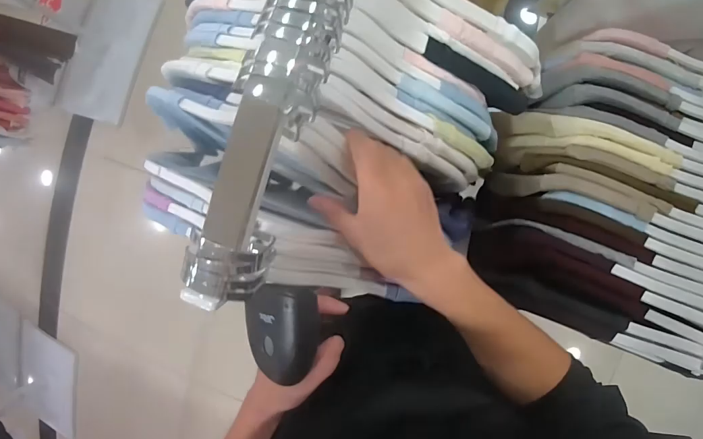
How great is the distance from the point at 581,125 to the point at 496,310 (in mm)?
241

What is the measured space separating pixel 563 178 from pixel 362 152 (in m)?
0.25

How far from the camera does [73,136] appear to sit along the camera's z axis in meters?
1.61

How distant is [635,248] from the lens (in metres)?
0.37

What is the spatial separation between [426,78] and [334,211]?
16.2cm

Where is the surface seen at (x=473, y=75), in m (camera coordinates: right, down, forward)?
(0.133, -0.155, 0.421)

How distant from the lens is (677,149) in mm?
355

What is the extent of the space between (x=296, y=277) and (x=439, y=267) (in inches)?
4.97

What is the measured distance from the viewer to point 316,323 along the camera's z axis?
0.32 meters

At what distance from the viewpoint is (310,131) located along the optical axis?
33.2cm

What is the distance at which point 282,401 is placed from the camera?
36.5 cm

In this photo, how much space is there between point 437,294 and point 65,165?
1951 mm

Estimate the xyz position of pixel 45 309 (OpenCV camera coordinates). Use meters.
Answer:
(-1.519, 0.463, 1.637)

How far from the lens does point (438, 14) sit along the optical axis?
388 mm

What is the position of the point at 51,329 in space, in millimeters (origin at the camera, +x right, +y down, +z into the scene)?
(-1475, 563, 1619)

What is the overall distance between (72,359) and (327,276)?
1.87 m

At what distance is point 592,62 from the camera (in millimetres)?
413

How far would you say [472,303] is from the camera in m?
0.36
